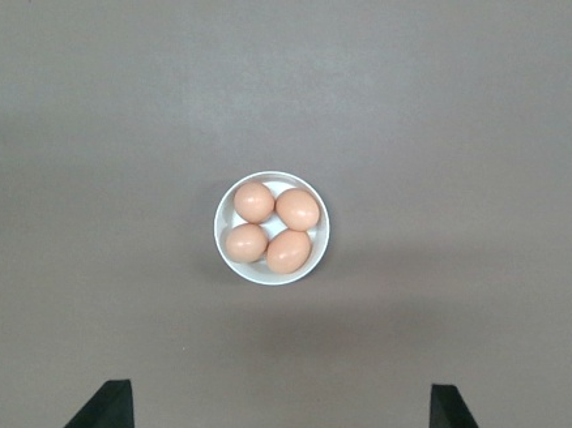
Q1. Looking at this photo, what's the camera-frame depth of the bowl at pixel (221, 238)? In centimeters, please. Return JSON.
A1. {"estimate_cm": 53.4}

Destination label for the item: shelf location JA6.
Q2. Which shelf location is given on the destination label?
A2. Shelf location JA6.

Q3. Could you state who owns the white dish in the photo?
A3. The photo cannot show that.

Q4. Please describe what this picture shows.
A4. The picture shows a white bowl holding four light brown eggs on a plain greyish-brown surface, with two dark gripper tips visible at the bottom edge.

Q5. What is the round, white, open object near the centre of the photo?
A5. It is a bowl.

